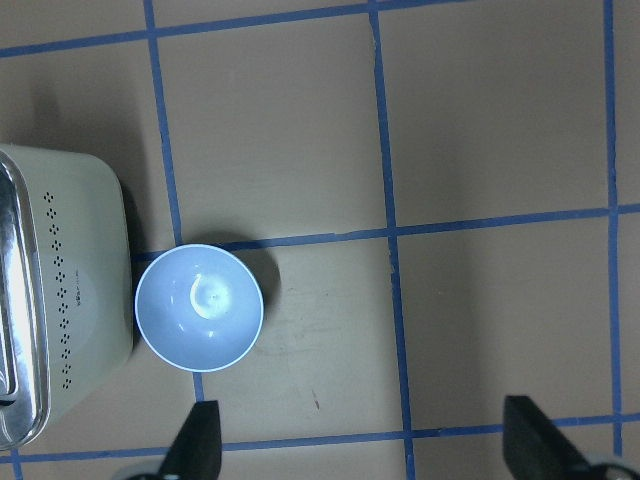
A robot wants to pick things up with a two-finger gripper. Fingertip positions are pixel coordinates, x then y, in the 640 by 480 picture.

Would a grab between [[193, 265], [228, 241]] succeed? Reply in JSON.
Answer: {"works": false, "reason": "slips"}

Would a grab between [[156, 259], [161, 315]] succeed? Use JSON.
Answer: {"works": false, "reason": "finger_hits_object"}

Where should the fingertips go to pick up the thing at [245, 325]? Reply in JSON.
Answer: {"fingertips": [[132, 277], [185, 298]]}

